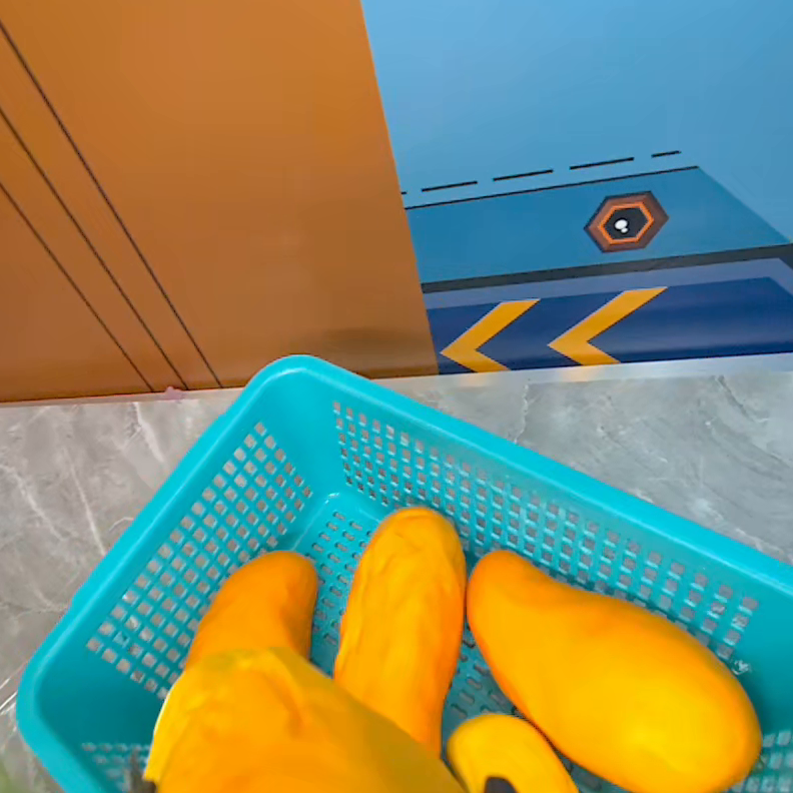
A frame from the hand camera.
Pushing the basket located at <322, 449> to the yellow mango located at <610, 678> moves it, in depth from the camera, closer
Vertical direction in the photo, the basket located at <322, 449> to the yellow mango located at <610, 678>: down.
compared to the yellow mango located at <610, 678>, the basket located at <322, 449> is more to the left in this shot.
